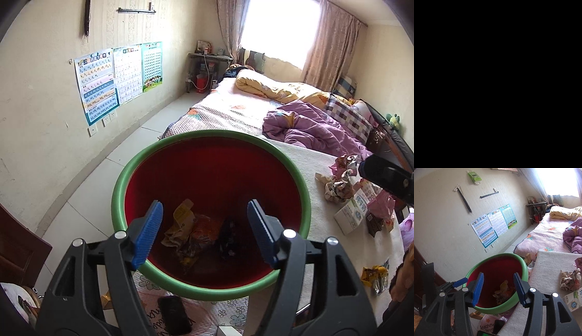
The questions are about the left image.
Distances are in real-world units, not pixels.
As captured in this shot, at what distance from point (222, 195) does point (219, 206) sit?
28 millimetres

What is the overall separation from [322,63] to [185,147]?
294.5cm

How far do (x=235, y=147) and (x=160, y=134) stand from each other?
1566 millimetres

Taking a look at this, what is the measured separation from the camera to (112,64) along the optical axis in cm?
101.1

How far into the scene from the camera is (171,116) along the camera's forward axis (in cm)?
200.3

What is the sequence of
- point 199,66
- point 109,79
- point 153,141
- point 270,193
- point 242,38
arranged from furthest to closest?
1. point 199,66
2. point 242,38
3. point 153,141
4. point 109,79
5. point 270,193

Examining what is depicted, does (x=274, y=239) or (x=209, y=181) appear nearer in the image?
(x=274, y=239)

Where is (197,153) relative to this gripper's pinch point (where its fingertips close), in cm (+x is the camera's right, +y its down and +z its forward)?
(-1.5, -4.9, 14.0)

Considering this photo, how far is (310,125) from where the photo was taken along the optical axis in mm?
811

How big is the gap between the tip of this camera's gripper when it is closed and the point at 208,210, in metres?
0.20

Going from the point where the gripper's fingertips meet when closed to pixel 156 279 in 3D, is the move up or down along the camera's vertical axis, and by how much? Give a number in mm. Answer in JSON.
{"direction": "down", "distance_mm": 59}

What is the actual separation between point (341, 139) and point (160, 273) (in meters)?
1.37

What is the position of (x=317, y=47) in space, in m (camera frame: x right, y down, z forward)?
(1.834, -1.890, 1.596)

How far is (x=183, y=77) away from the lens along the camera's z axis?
236.9 centimetres

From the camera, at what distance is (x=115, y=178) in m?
1.21

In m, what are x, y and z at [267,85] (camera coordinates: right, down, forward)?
(0.678, -0.854, 1.540)

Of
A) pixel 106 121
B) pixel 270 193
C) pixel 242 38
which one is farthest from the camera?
pixel 242 38

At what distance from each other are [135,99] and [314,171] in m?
1.75

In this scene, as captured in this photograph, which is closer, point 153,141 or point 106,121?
point 106,121

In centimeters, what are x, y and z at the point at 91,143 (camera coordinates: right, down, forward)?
(-100.9, -16.4, 113.3)

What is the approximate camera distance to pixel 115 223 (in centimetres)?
12.4

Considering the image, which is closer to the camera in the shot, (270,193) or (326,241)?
(326,241)

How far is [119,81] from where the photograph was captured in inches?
46.55

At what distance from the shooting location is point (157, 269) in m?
0.10

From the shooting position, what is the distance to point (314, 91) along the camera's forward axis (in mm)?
1408

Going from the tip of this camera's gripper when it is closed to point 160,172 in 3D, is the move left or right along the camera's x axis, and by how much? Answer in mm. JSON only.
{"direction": "left", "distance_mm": 72}

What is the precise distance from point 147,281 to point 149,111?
187.9 centimetres
